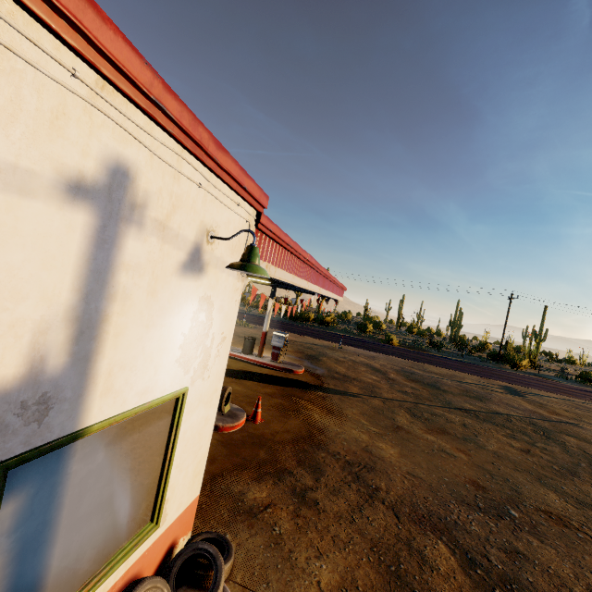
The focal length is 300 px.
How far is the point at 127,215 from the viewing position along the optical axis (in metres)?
2.10

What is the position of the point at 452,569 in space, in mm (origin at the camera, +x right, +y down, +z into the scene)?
(2506, 4368, 4730)

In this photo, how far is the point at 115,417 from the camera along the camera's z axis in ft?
7.68

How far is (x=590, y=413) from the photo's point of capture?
17.2 m

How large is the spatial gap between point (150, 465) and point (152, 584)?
3.91 feet

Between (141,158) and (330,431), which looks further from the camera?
(330,431)

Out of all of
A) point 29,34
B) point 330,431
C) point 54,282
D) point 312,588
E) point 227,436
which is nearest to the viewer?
point 29,34

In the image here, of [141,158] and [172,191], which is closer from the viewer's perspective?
[141,158]

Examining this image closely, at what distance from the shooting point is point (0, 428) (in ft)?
5.28

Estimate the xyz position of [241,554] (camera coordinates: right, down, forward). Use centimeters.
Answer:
(-78, 371, 425)

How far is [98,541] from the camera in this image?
101 inches

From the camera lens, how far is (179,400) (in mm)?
3217

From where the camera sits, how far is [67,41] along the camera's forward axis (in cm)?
149

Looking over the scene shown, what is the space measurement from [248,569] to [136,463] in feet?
8.59

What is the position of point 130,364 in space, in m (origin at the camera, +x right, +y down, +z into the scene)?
(-1.35, 0.56, 2.42)

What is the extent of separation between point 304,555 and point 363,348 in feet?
70.7

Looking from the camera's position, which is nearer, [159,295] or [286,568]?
[159,295]

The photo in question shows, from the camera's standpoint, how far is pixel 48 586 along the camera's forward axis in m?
2.16

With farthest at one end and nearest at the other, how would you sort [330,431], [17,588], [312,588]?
[330,431], [312,588], [17,588]

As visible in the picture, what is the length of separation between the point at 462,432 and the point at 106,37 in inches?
526

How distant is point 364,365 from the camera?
18.9 meters

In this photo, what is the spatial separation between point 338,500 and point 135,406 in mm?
4940

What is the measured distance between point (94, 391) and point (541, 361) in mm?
61953
